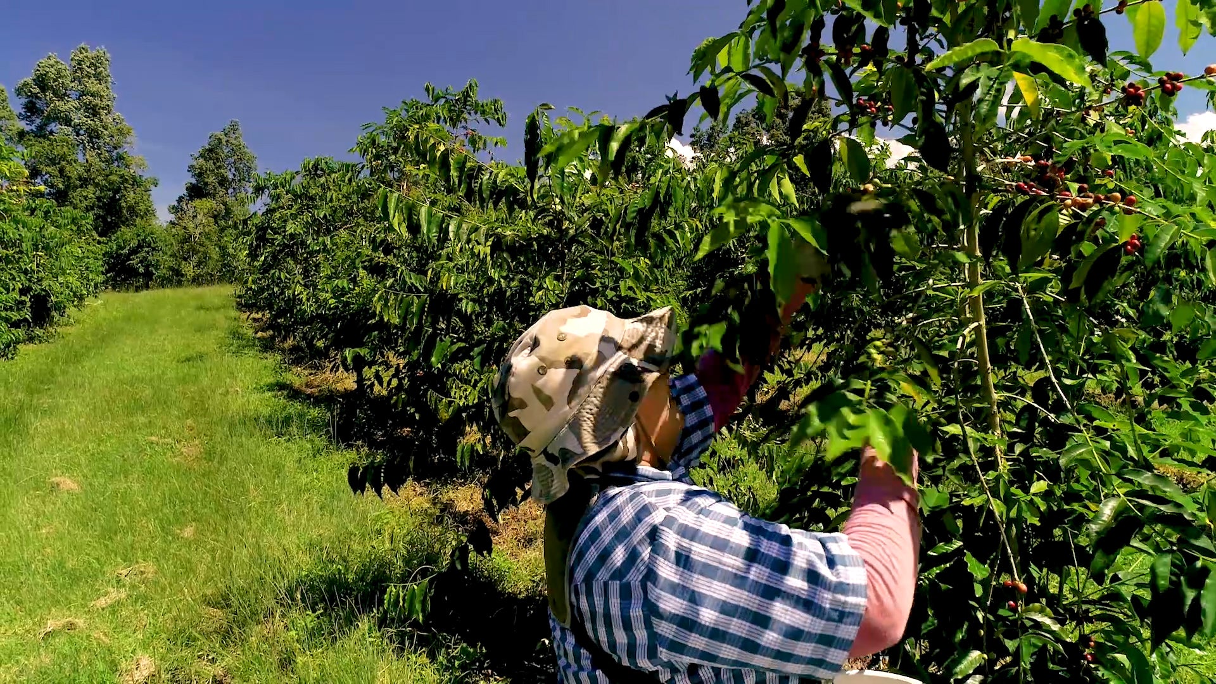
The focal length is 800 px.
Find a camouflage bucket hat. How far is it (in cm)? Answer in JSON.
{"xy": [577, 386], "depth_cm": 115.1}
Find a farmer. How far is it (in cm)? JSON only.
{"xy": [683, 533], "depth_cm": 99.1}
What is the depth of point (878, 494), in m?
1.002
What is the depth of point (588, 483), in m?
1.154
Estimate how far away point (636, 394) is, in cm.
117.2
